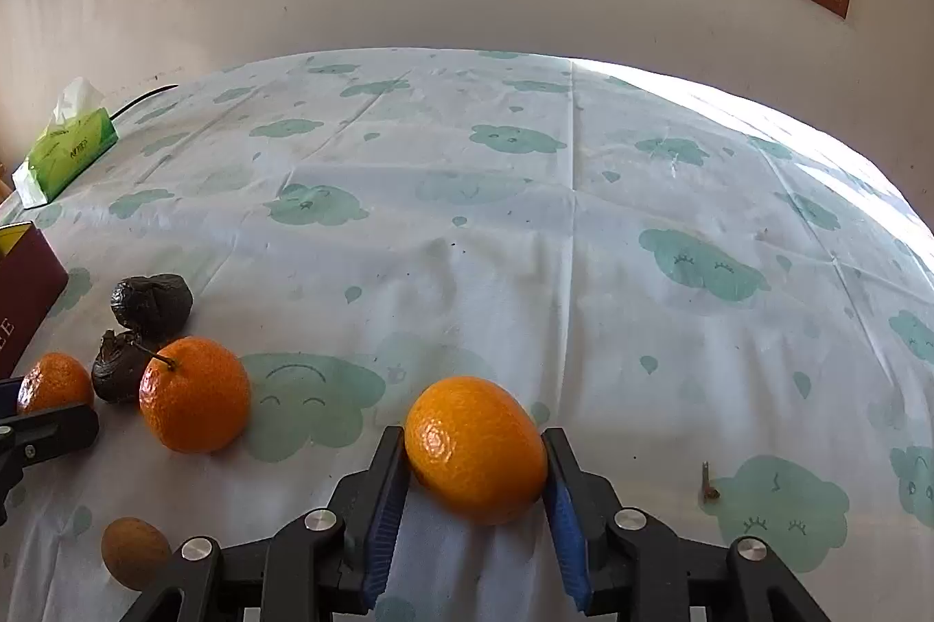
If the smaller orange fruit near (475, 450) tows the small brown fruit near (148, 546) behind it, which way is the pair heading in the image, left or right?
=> right
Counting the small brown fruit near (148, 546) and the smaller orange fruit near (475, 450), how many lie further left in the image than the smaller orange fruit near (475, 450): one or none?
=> one
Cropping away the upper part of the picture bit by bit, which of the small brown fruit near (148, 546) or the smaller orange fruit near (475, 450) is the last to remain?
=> the small brown fruit
